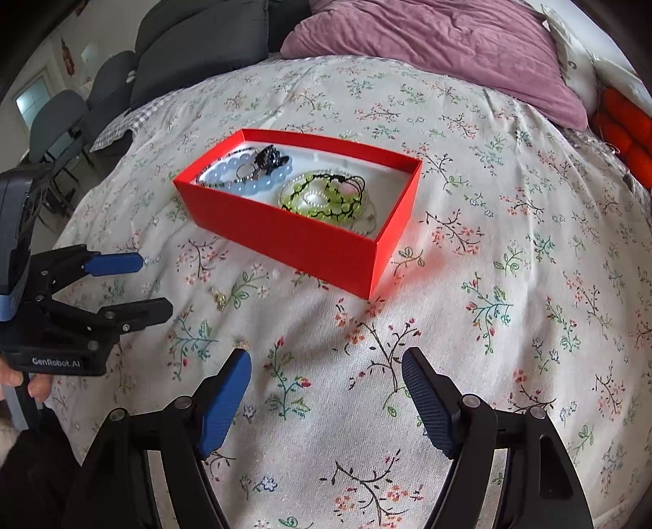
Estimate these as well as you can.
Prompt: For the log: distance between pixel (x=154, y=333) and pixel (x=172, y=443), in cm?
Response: 14.7

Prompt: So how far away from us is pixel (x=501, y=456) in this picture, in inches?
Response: 3.9

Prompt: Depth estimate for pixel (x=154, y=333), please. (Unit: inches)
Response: 6.5

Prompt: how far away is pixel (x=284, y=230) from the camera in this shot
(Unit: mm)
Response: 146

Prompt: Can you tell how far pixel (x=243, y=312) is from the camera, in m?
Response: 0.169

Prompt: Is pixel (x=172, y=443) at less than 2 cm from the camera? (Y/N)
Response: N

